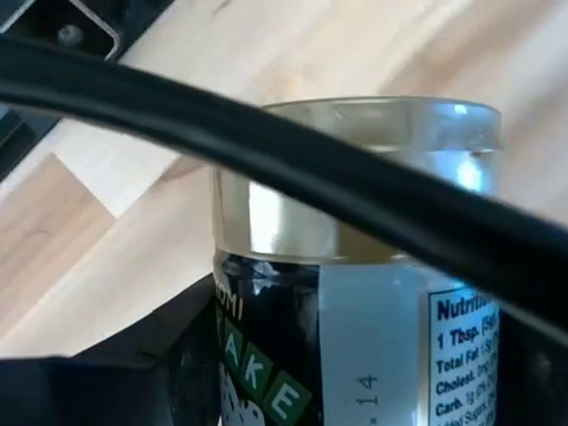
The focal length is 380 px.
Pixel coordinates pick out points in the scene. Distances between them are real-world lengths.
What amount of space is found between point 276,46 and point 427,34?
0.069 m

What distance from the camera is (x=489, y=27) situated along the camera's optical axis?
16.7 cm

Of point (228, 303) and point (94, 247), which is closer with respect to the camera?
point (228, 303)

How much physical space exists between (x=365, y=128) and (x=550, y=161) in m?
0.148

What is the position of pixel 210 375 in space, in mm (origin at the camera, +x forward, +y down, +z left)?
(55, 23, 10)

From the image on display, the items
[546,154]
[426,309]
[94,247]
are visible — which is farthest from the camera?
[94,247]

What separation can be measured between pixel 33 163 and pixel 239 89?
0.106m

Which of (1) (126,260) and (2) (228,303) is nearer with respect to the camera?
(2) (228,303)

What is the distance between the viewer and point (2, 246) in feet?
0.635

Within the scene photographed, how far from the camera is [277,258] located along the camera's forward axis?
6.7 cm

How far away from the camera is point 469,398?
0.065 meters

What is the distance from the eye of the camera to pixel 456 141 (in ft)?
0.217

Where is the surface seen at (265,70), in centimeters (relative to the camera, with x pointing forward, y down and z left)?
(17.8, -6.6, 0.8)

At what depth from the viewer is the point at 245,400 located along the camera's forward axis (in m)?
0.071

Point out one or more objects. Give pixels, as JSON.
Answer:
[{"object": "glass jar", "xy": [350, 272]}]

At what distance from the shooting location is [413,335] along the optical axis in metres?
0.062

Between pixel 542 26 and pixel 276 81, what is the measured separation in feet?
0.403

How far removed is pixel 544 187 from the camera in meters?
0.166
